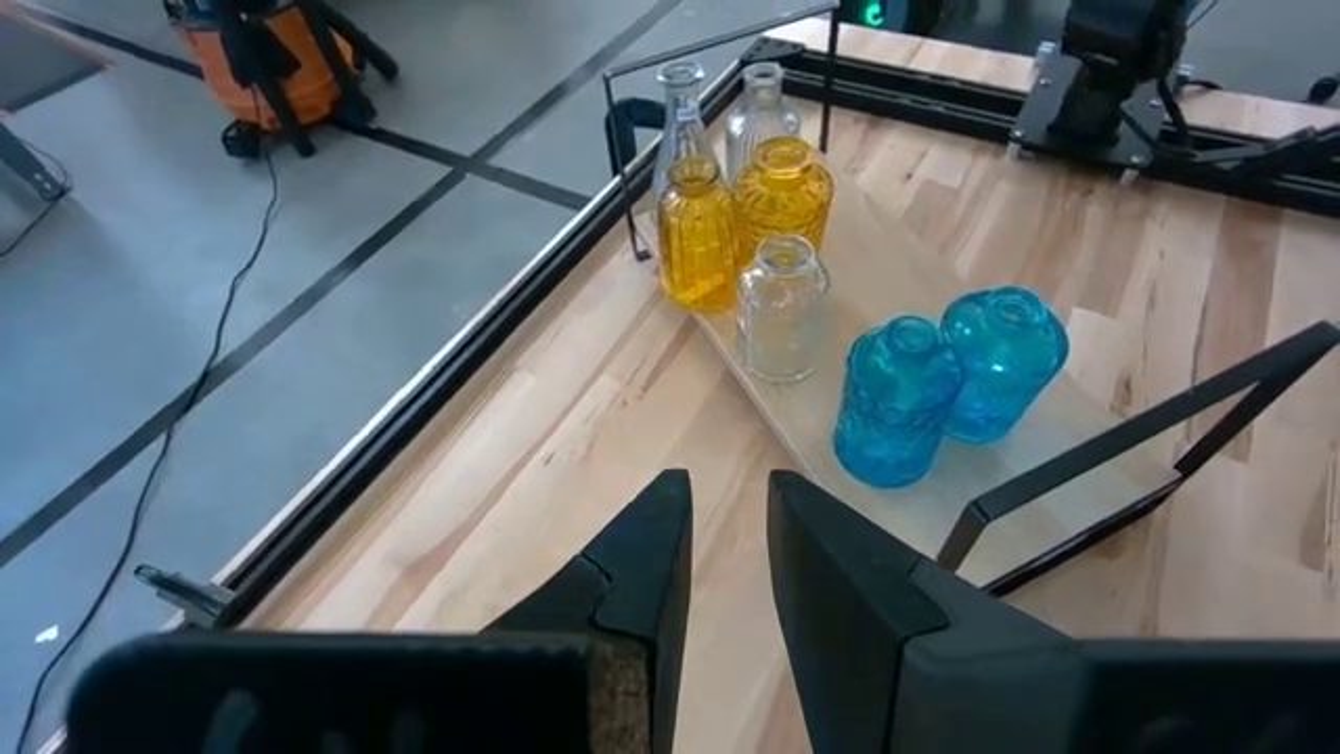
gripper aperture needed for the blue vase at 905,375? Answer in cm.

6 cm

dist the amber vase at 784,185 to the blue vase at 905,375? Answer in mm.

184 mm

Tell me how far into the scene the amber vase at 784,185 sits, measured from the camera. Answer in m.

0.47 m

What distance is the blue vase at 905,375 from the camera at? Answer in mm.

356 mm

